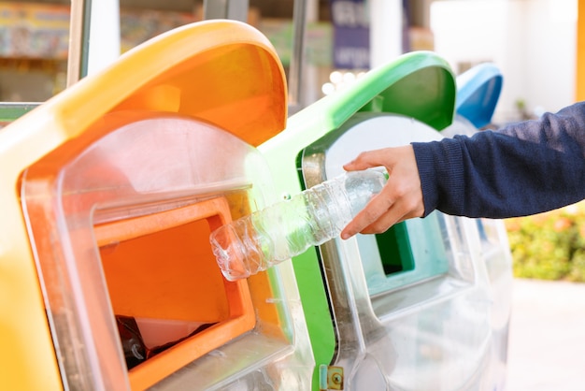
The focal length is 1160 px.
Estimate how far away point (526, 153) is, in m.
1.32
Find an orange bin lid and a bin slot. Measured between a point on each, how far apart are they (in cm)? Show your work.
Orange bin lid: pixel (189, 81), depth ~ 121.9 cm
Bin slot: pixel (405, 253), depth ~ 160.5 cm
Gap across the image ~ 33.1 cm
Depth gap = 160.5 - 121.9 = 38.6 cm
Distance = sqrt(gap across the image**2 + depth gap**2) = sqrt(33.1**2 + 38.6**2) = 50.8 cm
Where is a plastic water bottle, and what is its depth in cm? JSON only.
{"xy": [293, 224], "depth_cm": 132.3}
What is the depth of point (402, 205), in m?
1.26
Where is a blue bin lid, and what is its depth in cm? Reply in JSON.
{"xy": [478, 94], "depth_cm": 199.7}
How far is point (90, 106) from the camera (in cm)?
105.9
